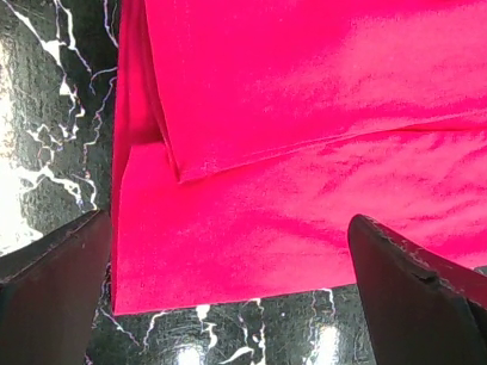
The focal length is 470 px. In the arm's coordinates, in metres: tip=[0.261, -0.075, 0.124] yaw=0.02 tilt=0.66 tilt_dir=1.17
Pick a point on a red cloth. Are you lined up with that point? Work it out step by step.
Red cloth: pixel (309, 82)
Where the gripper would land if lowered straight down: (172, 149)
Offset right in the picture ~ 0.078 m
Offset up in the picture ~ 0.033 m
Picture right, in the arm's axes = (cos(yaw), sin(yaw)) = (cos(0.02), sin(0.02)) = (1.000, 0.020)
Picture up, in the arm's axes = (-sin(yaw), cos(yaw)) = (-0.020, 1.000)
Move = offset right * picture right + offset up * picture up = 0.078 * (1.000, 0.020) + 0.033 * (-0.020, 1.000) = (0.077, 0.035) m
Goal = tip + move = (0.261, -0.075) + (0.077, 0.035) = (0.338, -0.040) m
Length of the move = sqrt(0.077**2 + 0.035**2) = 0.085 m
Lined up (within 0.02 m)? 0.085 >= 0.02, so no
